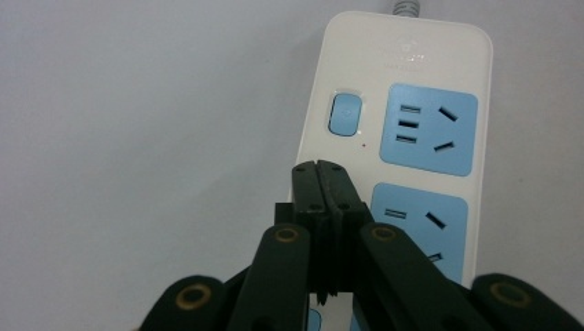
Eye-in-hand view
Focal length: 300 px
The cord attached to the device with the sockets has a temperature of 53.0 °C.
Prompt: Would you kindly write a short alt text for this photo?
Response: A gripper reaches over a power strip lying on a plain pale surface.

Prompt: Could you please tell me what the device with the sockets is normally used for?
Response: It is normally used to supply mains electricity to several plugged-in appliances at once.

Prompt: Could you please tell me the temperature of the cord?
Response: 53.0 °C

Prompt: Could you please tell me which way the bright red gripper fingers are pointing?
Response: The gripper fingers are actually black, not bright red, and they point towards the top of the photo.

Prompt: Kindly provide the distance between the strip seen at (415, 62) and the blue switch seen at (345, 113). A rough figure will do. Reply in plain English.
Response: A string stretched from the strip seen at (415, 62) to the blue switch seen at (345, 113) would measure 37 millimeters.

